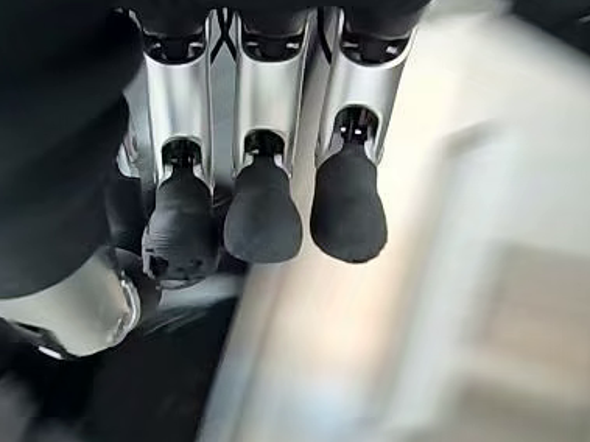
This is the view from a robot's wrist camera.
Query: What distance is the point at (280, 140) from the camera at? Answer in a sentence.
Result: The distance from the camera to the point at (280, 140) is 11.9 cm.
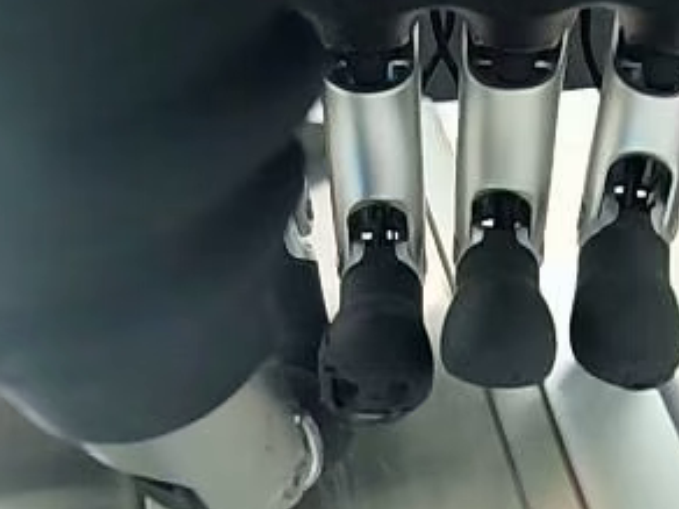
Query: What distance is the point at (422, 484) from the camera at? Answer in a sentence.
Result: The distance from the camera to the point at (422, 484) is 11.9 cm.
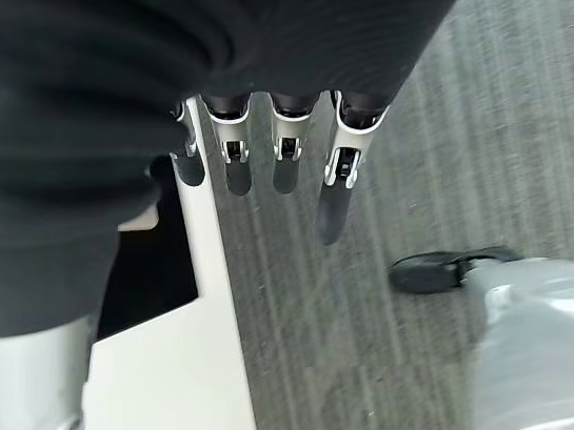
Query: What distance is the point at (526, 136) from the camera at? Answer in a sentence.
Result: The distance from the camera to the point at (526, 136) is 52.6 cm.
